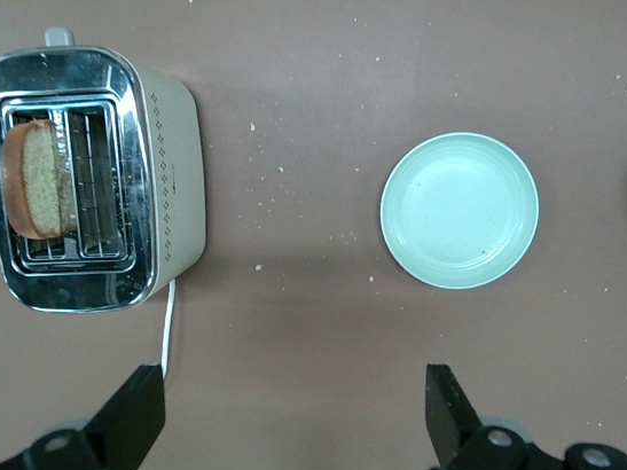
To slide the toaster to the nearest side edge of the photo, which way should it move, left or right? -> left
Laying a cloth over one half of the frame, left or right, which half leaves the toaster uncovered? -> right
